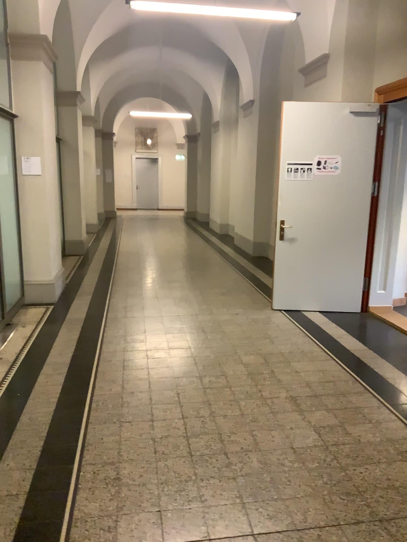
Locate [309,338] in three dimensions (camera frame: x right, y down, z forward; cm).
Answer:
(104, 72, 440)

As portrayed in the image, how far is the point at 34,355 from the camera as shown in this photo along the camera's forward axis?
12.8 feet

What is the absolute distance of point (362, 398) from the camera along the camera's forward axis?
324 centimetres

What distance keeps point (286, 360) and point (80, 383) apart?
171 cm

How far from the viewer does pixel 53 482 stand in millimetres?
2293

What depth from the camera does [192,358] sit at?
3.90 meters

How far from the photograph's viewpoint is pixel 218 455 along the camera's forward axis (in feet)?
8.34

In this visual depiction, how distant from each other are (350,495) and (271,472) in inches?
15.8

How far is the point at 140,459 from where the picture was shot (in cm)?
249

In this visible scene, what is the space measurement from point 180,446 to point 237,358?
140cm

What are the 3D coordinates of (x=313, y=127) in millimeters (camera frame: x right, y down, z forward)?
(1219, -1516, 4961)

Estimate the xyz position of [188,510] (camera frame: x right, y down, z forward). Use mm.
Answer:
(-66, 1156, 2129)

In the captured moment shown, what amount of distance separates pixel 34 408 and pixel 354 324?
10.9 feet

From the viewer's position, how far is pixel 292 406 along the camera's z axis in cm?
310

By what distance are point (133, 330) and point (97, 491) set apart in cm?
236

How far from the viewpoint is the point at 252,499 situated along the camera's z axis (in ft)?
7.23

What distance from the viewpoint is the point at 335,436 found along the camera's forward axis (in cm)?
275
